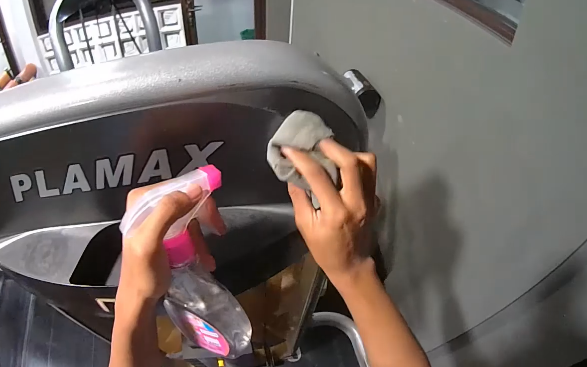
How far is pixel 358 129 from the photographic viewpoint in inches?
13.49

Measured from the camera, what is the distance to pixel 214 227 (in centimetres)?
24.4

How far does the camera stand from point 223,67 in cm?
24.9

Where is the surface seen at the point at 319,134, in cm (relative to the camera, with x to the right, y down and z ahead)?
(2.4, -4.4, 27.2)

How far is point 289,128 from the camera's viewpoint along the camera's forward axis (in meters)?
0.27

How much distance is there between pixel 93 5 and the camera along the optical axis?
3.875ft

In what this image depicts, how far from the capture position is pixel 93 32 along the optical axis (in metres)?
2.00

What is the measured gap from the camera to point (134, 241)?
190 millimetres

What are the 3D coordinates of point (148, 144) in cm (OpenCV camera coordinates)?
(-14.1, -3.7, 27.4)

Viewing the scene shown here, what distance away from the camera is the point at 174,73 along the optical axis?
238 mm

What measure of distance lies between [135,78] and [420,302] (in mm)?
1022

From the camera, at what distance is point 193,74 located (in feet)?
0.80

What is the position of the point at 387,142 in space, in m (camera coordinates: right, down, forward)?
(0.359, -0.149, 1.126)
